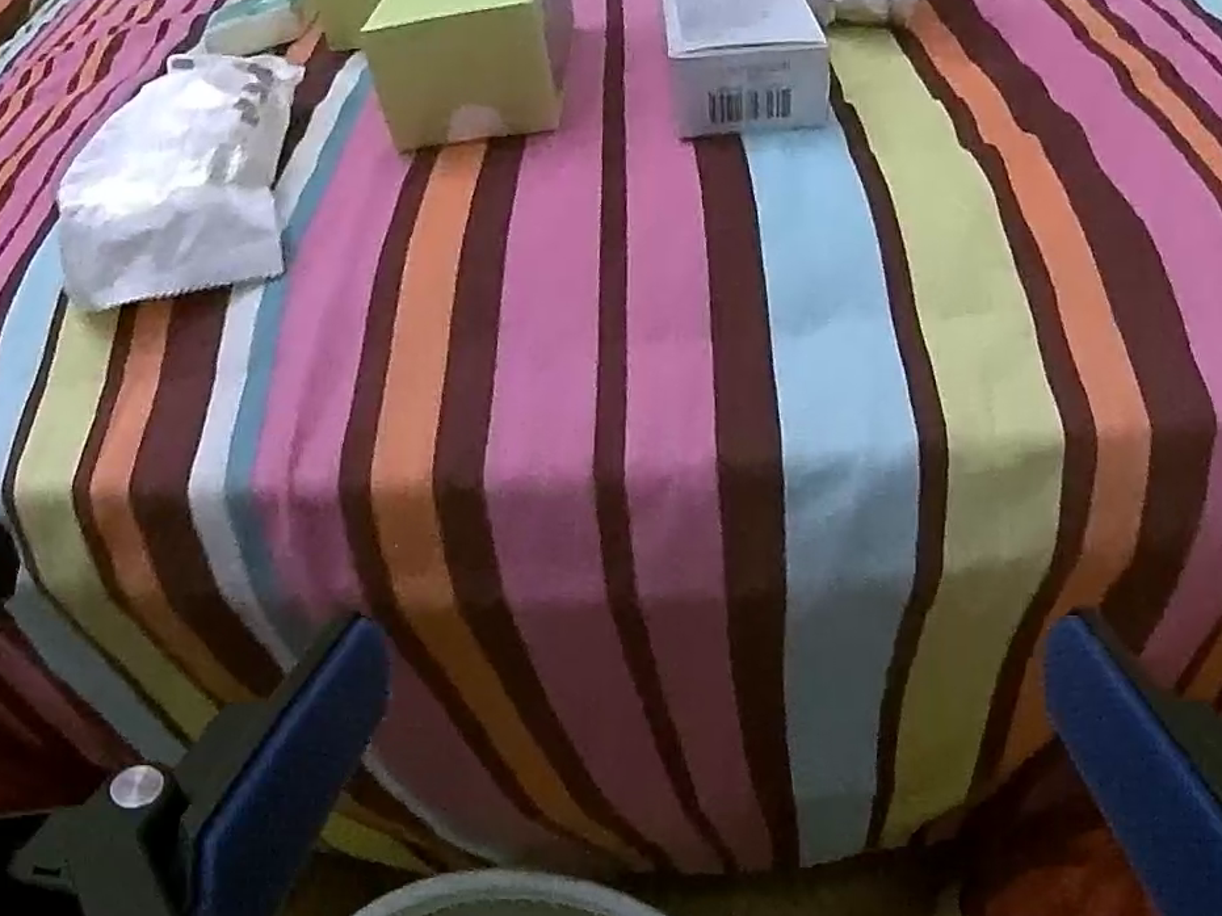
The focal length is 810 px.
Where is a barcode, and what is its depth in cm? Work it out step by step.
Pixel: (752, 106)
Edges: (709, 108), (792, 103)
Size in the image = √((792 − 709)² + (108 − 103)²) = 83 px
Real size ≈ 2.5 cm
Distance = focal length × real size / size in the image = 810 × 2.5 / 83 = 24.4 cm
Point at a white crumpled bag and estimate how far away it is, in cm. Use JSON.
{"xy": [181, 179], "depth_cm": 19.3}
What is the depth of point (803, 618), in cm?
19.2
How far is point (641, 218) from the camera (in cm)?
21.3
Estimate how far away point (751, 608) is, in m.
0.188
